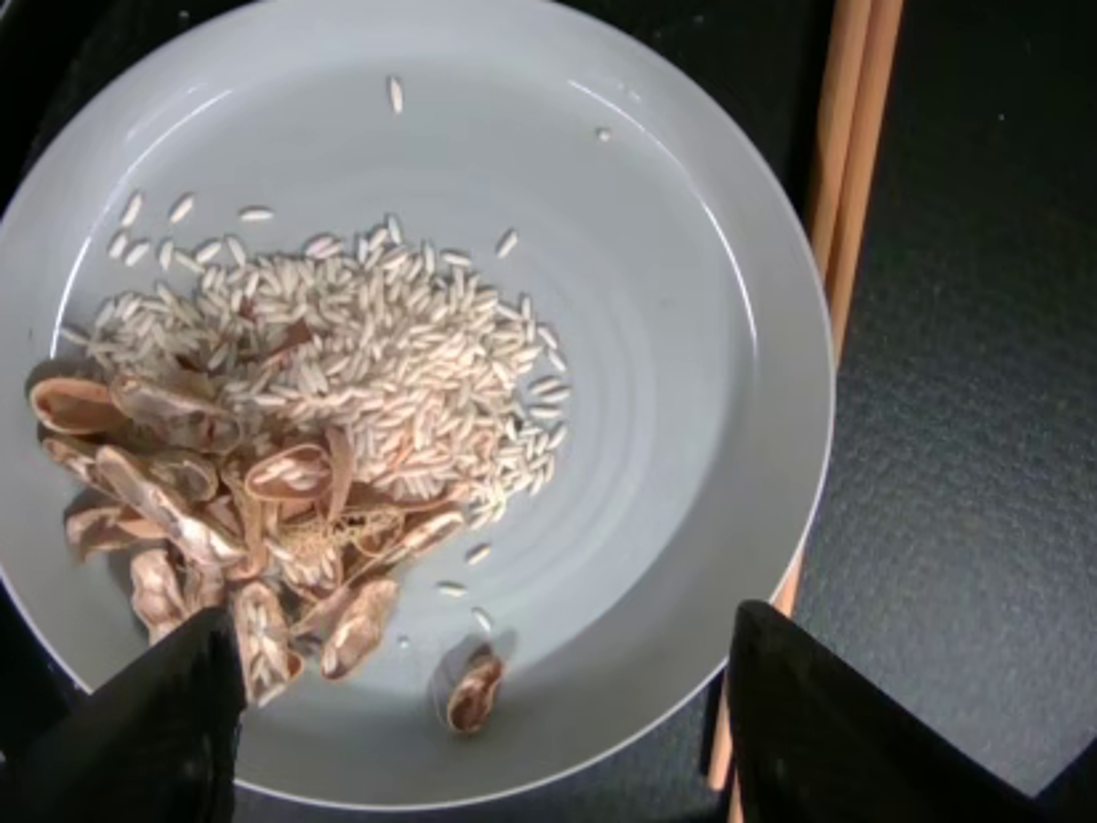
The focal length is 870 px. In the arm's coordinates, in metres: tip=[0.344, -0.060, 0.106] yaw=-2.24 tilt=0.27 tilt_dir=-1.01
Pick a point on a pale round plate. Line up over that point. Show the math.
Pale round plate: pixel (651, 265)
Where the gripper would land: (448, 409)
Gap right in the image ≈ 0.047 m
Gap up in the image ≈ 0.031 m
Image right, in the arm's axes = (cos(yaw), sin(yaw)) = (cos(-2.24), sin(-2.24)) = (-0.620, -0.784)
Image up, in the arm's axes = (-sin(yaw), cos(yaw)) = (0.784, -0.620)
Move = gap right * image right + gap up * image up = 0.047 * (-0.620, -0.784) + 0.031 * (0.784, -0.620) = (-0.005, -0.056) m
Target = tip + move = (0.344, -0.060) + (-0.005, -0.056) = (0.339, -0.116) m
Distance to move = sqrt((-0.005)^2 + (-0.056)^2) = 0.056 m
Lined up before moving (within 0.02 m)? 0.056 >= 0.02, so no
